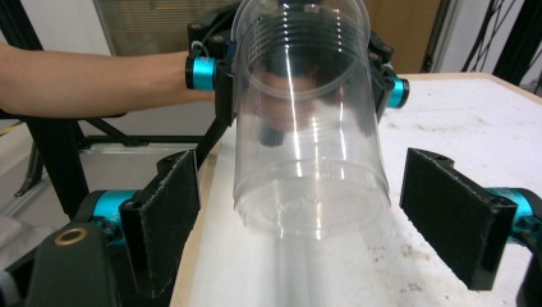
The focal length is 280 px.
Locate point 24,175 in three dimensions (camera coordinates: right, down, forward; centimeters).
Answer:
(-121.4, 11.3, 136.1)

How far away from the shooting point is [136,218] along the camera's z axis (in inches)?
2.49

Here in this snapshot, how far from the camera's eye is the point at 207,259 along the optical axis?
0.223 meters

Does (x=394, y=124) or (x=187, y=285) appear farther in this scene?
(x=394, y=124)

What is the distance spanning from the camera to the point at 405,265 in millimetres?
214

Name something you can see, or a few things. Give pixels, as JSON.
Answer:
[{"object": "clear cup", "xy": [311, 127]}]

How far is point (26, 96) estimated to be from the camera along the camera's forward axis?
0.343 metres

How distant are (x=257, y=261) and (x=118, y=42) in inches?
93.83

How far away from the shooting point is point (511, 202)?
0.212ft

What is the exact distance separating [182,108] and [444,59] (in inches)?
69.61

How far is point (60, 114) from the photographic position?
0.366 meters

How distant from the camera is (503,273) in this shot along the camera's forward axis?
0.680 feet

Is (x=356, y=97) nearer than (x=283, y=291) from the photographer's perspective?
Yes

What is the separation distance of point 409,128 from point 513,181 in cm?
13.2

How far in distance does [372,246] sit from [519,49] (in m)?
1.352

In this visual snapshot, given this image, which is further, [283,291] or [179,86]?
[179,86]

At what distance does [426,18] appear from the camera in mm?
1648

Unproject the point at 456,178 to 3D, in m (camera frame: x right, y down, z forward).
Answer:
(0.051, 0.007, 0.076)
